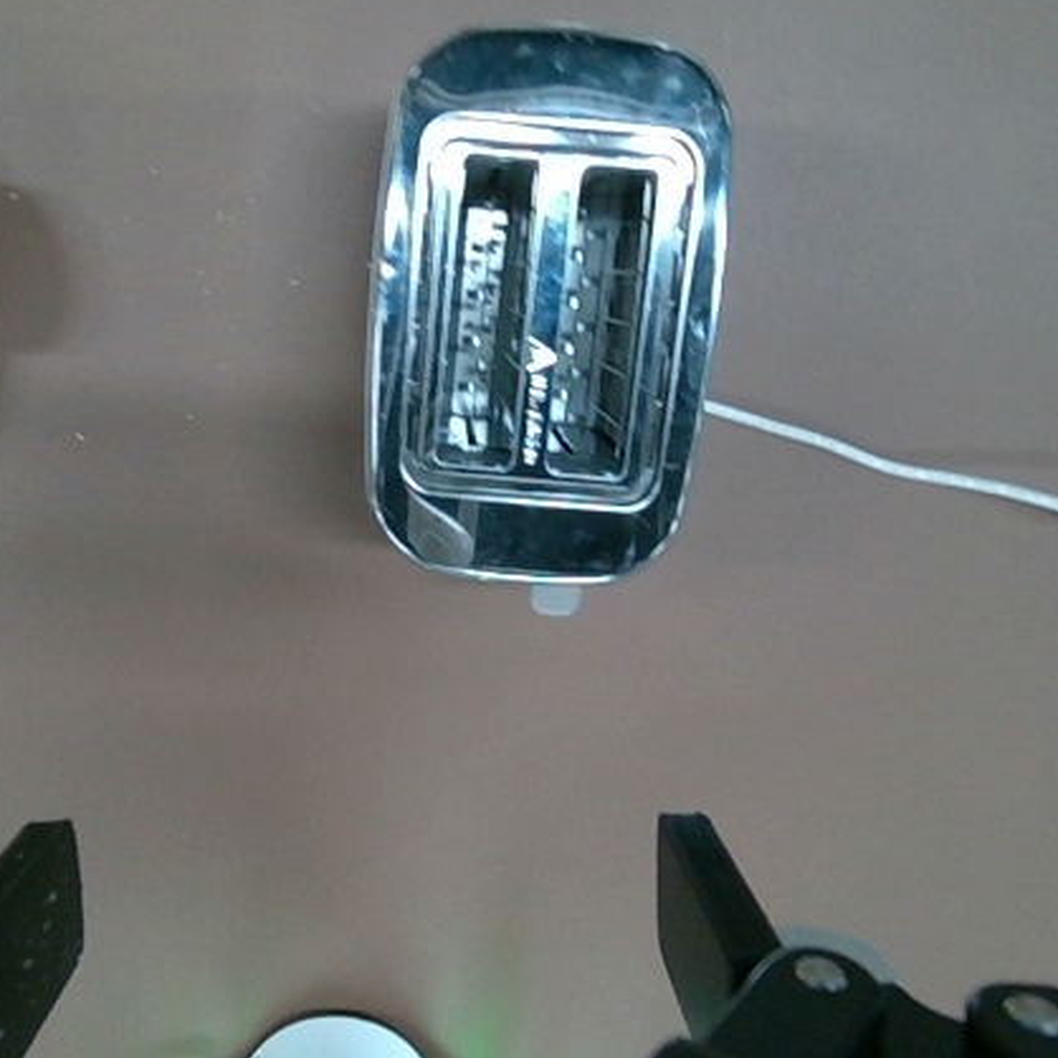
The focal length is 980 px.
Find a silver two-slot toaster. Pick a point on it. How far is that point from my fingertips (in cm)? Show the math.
Where the fingertips would meet: at (369, 834), depth: about 16.4 cm
Silver two-slot toaster: at (560, 158), depth: about 42.5 cm
Forward = object depth - fingertip depth = 42.5 - 16.4 = 26.1 cm
Right of the fingertips: about 6.6 cm
Down from the fingertips: about -19.9 cm
Distance = sqrt(forward^2 + right^2 + down^2) = sqrt(26.1^2 + 6.6^2 + (-19.9)^2) = 33.5 cm
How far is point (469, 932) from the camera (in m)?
0.706
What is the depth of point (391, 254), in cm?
43.7
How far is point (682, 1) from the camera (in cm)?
57.8
